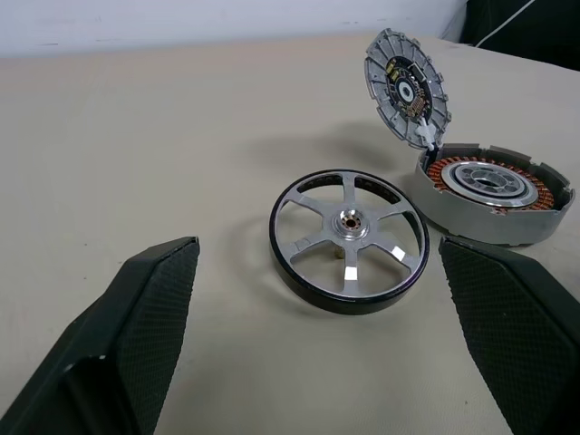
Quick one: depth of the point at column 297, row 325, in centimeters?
Approximately 16.1cm.
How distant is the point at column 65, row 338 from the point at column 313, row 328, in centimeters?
It's about 11.5cm.
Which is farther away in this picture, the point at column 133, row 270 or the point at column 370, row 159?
The point at column 370, row 159, by depth.
